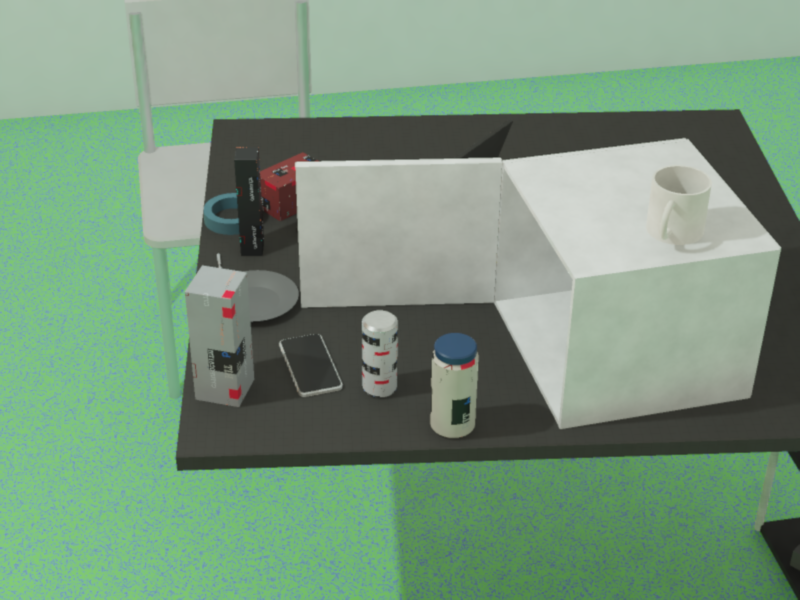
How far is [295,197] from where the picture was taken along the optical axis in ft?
8.35

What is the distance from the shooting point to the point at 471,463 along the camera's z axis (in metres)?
3.15

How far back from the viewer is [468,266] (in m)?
2.29

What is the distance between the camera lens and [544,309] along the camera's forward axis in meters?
2.31

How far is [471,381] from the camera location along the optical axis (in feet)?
6.58

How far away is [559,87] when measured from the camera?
4662mm

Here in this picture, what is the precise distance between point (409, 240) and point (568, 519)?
1.01m

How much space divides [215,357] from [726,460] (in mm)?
1522

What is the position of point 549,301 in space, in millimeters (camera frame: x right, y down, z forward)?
(251, 3, 2334)

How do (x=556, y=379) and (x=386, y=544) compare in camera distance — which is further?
(x=386, y=544)

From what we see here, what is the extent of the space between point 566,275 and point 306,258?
440mm

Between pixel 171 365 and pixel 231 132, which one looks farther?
pixel 171 365

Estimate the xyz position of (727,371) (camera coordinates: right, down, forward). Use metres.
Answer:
(0.495, 0.108, 2.099)

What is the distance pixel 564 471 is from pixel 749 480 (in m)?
0.41

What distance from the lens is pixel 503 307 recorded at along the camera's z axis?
2319 mm

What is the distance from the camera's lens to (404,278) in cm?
230.0

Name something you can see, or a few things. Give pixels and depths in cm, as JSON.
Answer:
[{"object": "box", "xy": [220, 335], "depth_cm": 204.1}, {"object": "can", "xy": [379, 353], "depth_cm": 208.1}]

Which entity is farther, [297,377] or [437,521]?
[437,521]
